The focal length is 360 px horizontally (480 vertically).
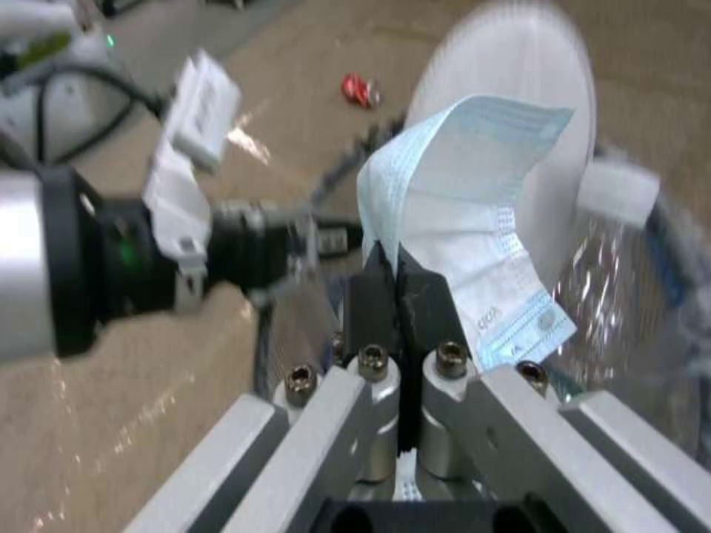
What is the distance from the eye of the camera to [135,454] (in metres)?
0.694

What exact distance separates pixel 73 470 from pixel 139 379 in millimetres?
164

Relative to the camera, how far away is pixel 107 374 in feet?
2.694

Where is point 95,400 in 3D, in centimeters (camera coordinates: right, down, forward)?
(-58.0, 22.7, 79.1)

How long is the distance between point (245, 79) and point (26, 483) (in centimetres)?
117.9

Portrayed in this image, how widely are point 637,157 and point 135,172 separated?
1.461 meters

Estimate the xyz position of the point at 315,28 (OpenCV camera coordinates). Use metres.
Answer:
(-0.186, -0.768, 1.572)

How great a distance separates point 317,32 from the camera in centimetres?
153.2

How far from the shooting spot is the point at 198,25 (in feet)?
6.853

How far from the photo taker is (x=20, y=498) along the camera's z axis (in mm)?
706

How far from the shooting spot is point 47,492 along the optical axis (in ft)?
2.288

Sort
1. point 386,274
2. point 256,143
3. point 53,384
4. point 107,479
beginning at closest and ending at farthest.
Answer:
point 386,274
point 107,479
point 53,384
point 256,143

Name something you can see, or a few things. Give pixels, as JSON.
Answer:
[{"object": "face mask", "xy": [474, 244]}]

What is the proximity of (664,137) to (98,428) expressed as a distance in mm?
1251

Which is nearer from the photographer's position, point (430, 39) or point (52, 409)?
point (52, 409)

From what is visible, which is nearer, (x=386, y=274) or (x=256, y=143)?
(x=386, y=274)

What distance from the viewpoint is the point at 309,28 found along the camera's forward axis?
1588mm

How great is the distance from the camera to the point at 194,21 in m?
2.155
